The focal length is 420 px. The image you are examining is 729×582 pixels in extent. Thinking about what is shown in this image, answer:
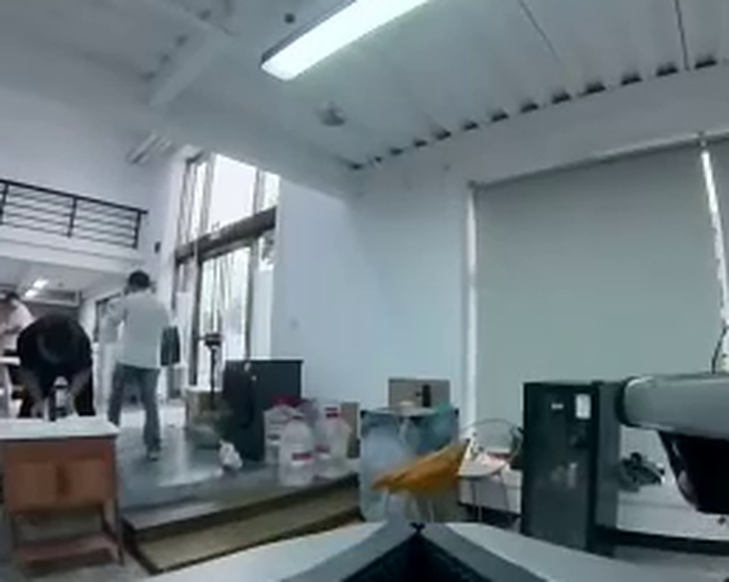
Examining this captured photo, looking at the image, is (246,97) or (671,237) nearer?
(671,237)

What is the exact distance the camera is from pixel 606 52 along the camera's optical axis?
2.17 meters

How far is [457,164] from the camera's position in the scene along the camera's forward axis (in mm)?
3395

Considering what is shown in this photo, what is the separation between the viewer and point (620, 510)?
83.83 inches

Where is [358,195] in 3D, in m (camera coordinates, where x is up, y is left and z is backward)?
(0.947, 0.064, -4.140)

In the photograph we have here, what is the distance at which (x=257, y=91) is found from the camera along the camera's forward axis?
2.90m

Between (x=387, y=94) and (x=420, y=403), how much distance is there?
234.6 centimetres

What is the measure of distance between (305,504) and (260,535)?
1.957 ft

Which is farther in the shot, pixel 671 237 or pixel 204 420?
pixel 204 420

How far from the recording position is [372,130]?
3439 mm

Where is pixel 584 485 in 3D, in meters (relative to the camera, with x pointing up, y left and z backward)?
(-0.959, -1.058, -1.775)

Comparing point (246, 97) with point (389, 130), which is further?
point (389, 130)

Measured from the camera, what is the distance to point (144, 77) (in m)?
2.64

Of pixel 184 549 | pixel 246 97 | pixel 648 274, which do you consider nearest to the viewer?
pixel 184 549

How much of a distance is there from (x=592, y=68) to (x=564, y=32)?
439mm

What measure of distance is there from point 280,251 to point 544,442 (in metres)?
3.74

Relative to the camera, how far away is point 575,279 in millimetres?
2797

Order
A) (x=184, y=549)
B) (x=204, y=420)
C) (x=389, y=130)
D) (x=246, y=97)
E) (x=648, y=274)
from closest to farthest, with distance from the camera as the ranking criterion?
(x=184, y=549) < (x=648, y=274) < (x=246, y=97) < (x=389, y=130) < (x=204, y=420)

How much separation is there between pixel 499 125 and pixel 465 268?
3.917 feet

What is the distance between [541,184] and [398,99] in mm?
1273

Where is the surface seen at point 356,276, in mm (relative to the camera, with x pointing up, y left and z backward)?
(136, 84, -4058)

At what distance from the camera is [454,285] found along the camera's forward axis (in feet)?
10.88

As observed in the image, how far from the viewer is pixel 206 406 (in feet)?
14.95
